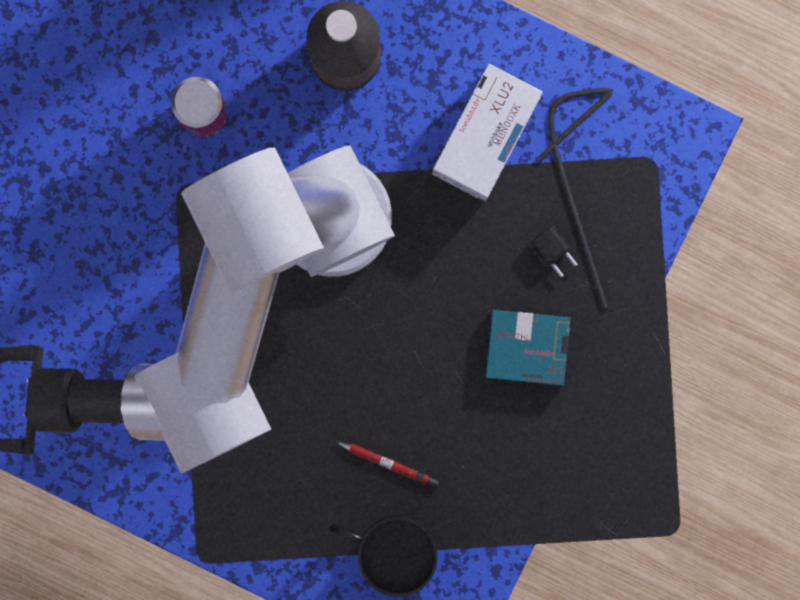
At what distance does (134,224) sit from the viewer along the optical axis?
388.6 centimetres

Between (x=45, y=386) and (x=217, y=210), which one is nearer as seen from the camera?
(x=217, y=210)

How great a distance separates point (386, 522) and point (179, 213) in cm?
40.1

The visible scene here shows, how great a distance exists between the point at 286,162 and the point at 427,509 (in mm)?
404

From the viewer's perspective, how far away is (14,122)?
389.0 cm

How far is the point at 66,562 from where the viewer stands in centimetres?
466.7

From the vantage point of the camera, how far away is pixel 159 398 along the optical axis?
3475mm

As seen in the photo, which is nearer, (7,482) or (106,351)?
(106,351)

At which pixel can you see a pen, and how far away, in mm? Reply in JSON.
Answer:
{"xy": [390, 464], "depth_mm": 3867}

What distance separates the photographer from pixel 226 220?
333.5 cm

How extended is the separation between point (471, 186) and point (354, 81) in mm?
166

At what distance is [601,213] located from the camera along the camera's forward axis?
3.887 meters

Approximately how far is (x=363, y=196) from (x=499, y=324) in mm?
231

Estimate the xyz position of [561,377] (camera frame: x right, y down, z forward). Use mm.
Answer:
(173, 83, 3852)

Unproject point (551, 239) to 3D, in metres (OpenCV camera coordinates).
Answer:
(0.162, -0.065, 3.860)

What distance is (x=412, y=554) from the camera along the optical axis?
3869mm

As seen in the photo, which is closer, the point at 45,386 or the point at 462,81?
the point at 45,386

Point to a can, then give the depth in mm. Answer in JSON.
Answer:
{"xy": [199, 107], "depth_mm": 3757}

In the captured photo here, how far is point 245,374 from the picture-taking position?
3.459 meters
